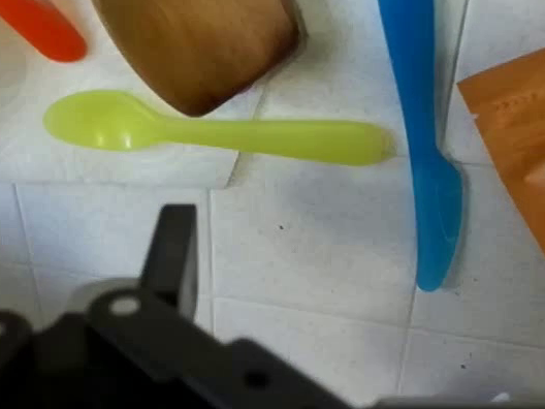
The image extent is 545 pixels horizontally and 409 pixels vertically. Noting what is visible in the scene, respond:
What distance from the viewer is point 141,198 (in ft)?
1.277

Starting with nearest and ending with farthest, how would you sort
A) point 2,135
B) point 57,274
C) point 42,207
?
point 2,135
point 42,207
point 57,274

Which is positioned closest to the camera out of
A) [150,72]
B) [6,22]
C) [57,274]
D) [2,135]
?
[150,72]

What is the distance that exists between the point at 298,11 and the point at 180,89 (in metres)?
0.061

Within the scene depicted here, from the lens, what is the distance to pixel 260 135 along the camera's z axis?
0.350 metres

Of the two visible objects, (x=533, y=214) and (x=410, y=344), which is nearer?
(x=533, y=214)

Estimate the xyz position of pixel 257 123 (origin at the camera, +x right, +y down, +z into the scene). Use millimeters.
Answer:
(-7, -38, 347)

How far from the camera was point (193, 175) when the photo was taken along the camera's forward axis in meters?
0.368

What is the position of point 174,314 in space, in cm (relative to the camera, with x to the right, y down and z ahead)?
(-1.5, 1.6, 11.5)

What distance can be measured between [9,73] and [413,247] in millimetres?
210

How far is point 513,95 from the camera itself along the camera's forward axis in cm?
30.7

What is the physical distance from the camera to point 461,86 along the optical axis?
0.307 meters

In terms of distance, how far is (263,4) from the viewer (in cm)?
29.9

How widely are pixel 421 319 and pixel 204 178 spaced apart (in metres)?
0.138

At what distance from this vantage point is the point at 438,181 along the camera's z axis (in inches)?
13.56

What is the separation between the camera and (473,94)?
30.9cm

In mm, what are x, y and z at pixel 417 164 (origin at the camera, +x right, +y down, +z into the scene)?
(65, -18, 342)

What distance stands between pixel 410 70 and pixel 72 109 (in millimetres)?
156

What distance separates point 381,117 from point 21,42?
6.54 inches

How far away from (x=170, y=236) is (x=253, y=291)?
28.1 cm

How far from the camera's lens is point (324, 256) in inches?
15.45

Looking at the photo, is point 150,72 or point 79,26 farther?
point 79,26

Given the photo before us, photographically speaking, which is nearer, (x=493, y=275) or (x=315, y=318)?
(x=493, y=275)
